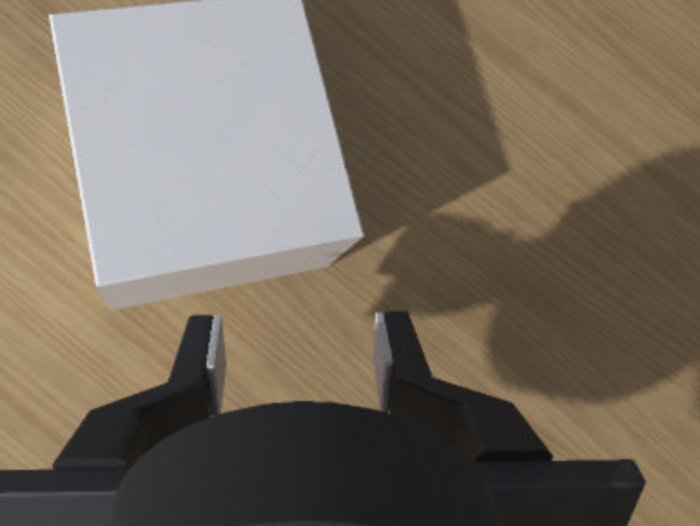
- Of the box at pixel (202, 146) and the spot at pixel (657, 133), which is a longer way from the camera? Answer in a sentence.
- The farther one is the spot at pixel (657, 133).
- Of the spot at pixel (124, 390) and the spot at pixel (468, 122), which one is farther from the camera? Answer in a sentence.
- I'd go with the spot at pixel (468, 122).
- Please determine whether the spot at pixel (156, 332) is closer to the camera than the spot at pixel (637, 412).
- Yes
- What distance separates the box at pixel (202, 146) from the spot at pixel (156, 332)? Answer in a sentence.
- It comes to 67mm.
